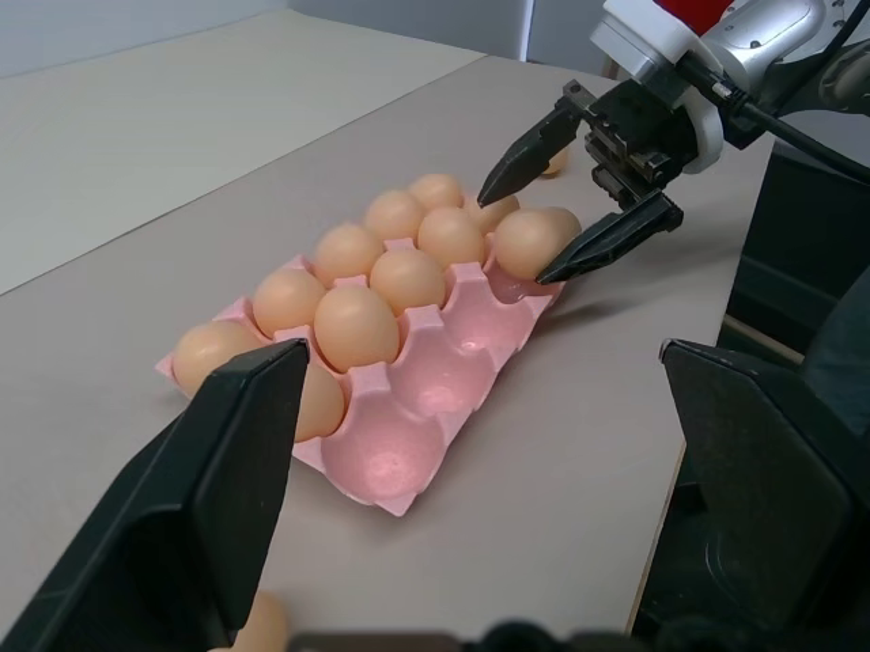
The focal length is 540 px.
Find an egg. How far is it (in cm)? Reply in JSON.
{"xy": [355, 322], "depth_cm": 24.0}
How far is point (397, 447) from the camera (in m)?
0.232
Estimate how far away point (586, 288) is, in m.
0.339
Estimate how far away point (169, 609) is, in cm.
6.2
